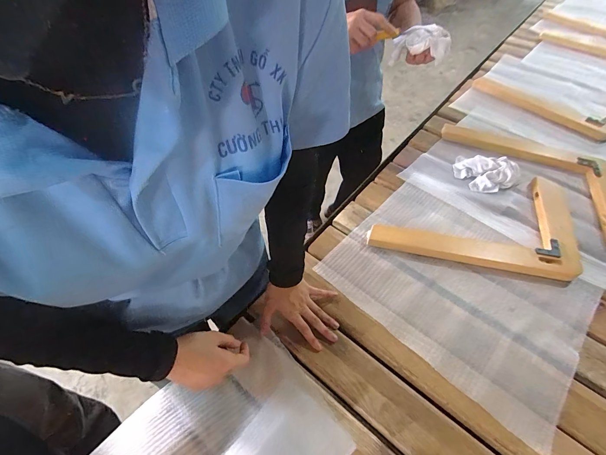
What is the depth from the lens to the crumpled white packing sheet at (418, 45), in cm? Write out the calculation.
Opposite edges: (393, 45), (451, 42)
Physical span parallel to the image plane ≈ 13.1 cm
Span in pixels = √((451 - 393)² + (45 - 42)²) = 58 px
Focal length ≈ 300 px
Depth = focal length · physical span / span in pixels = 300 · 13.1 / 58 = 67.8 cm
